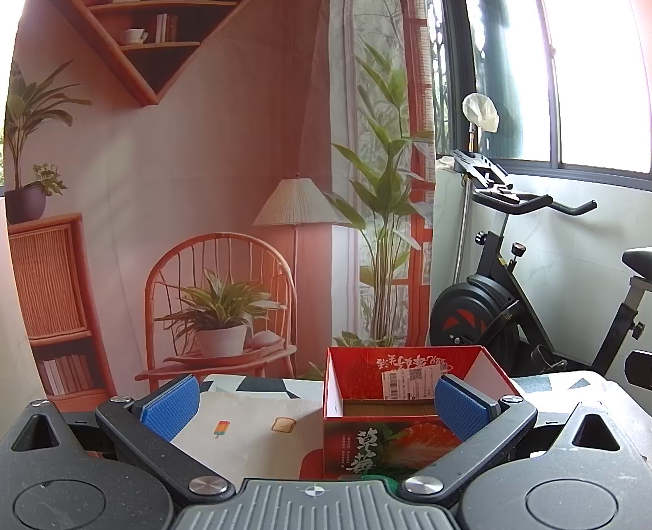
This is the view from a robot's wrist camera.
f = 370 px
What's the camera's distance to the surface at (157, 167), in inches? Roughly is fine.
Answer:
31
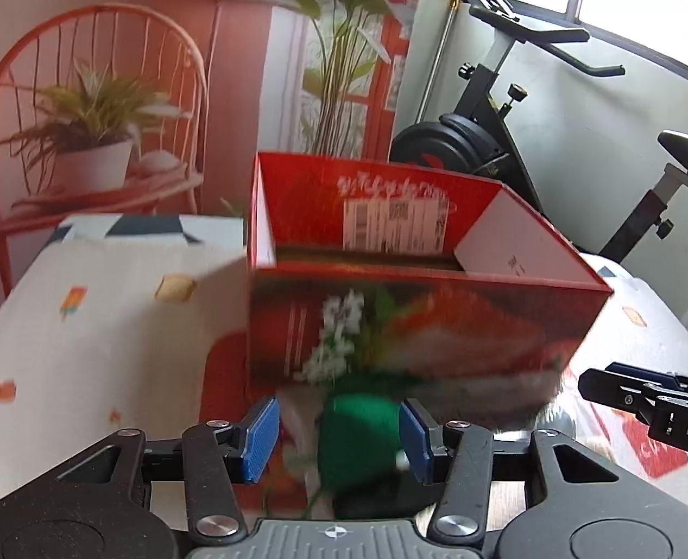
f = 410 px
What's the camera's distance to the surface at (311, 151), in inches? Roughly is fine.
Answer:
35
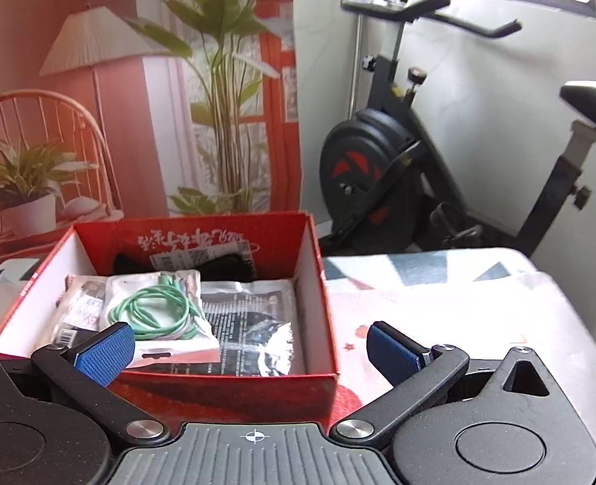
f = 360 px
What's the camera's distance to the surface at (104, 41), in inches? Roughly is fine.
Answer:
23
